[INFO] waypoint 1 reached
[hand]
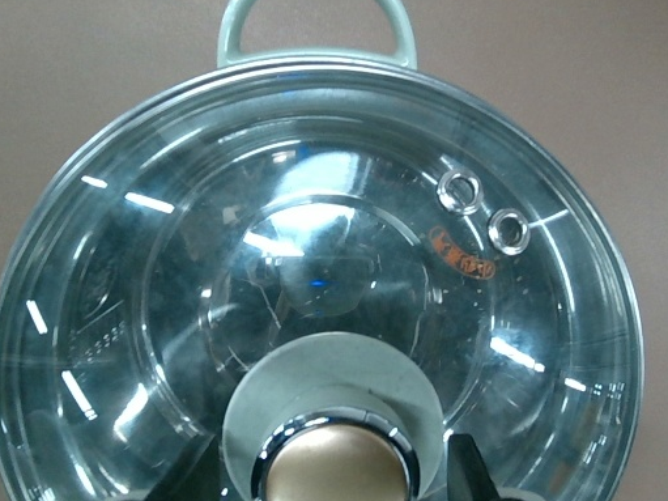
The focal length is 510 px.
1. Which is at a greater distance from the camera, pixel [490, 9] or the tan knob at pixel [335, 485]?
As for pixel [490, 9] and the tan knob at pixel [335, 485], the farther away is pixel [490, 9].
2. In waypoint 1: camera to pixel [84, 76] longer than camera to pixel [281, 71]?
yes
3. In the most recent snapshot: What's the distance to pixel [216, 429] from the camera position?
The camera is separated from pixel [216, 429] by 8.2 inches.
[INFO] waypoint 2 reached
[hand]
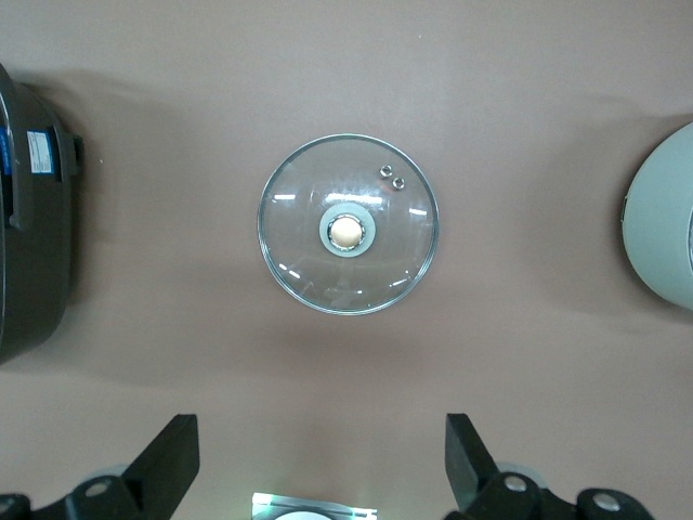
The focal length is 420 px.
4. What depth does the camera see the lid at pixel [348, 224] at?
Measured from the camera, the lid at pixel [348, 224] is 20.3 inches away.
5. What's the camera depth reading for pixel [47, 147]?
Pixel [47, 147] has a depth from the camera of 18.3 inches.
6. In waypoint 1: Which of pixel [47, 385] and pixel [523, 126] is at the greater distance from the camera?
Depth comparison of pixel [47, 385] and pixel [523, 126]: the farther is pixel [523, 126].
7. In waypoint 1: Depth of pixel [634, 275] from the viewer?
Along the camera's viewing axis, pixel [634, 275] is 13.0 inches out.
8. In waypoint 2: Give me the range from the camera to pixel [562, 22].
Pixel [562, 22] appears at a camera distance of 19.7 inches.
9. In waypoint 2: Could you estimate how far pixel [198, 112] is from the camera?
Pixel [198, 112] has a depth from the camera of 21.0 inches.
